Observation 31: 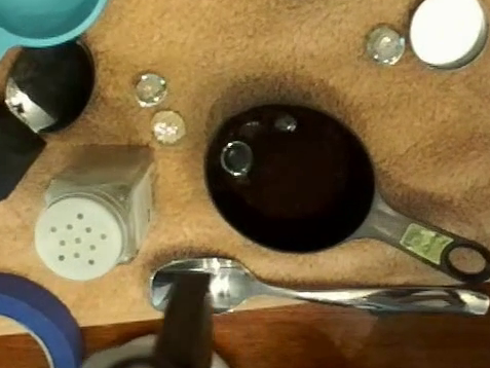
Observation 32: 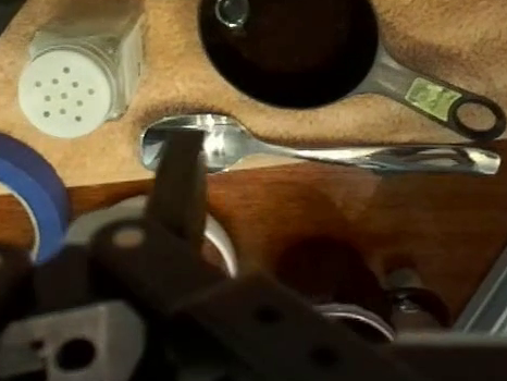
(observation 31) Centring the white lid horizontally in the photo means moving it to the right.
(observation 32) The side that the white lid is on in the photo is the left.
